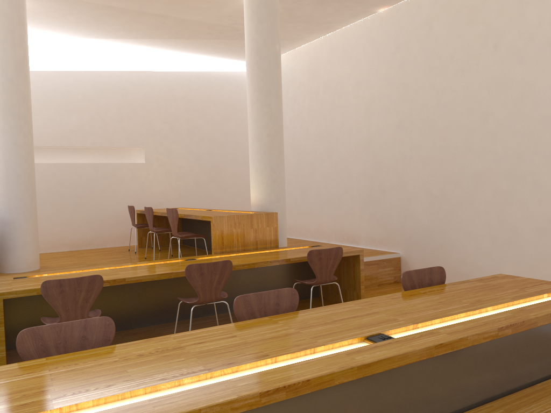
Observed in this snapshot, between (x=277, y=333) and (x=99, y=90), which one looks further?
(x=99, y=90)

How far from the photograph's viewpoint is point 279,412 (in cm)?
154

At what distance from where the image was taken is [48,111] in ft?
24.1

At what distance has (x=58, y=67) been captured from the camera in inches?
296

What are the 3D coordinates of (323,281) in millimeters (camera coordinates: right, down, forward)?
(426, 672, 4271)

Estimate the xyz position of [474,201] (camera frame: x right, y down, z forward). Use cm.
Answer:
(211, -5, 507)

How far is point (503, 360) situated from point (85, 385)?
1720 mm

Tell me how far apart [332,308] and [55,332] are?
131cm

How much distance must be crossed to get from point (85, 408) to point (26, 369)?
45cm

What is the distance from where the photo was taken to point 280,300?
8.42ft

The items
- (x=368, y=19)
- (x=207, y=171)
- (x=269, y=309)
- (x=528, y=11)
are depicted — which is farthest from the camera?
(x=207, y=171)

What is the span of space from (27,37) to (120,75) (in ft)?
7.46

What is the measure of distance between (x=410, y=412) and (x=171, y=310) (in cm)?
311

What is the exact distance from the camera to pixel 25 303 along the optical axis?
3.93 meters

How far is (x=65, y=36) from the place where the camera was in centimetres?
707

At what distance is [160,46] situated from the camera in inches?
302

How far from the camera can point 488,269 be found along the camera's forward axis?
496 centimetres

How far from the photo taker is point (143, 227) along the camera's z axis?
7.03 metres

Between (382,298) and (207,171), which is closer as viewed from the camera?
(382,298)

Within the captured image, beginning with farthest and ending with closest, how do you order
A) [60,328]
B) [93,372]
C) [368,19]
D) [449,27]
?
[368,19] → [449,27] → [60,328] → [93,372]

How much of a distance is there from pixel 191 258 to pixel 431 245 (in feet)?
9.34

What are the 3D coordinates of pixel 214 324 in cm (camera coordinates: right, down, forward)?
(-56, 109, 444)

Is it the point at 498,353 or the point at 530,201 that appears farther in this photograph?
the point at 530,201
